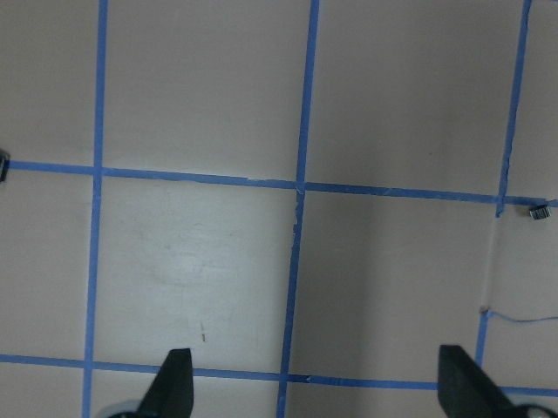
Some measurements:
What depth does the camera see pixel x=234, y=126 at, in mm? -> 475 mm from the camera.
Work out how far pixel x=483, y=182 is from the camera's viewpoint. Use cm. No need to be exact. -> 49 cm, roughly.
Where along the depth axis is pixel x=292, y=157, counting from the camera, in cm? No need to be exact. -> Around 48 cm.
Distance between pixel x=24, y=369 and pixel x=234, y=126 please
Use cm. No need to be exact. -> It's about 40 cm.
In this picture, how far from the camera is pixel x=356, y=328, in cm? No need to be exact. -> About 50 cm from the camera.
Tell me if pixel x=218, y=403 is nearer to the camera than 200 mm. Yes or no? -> no
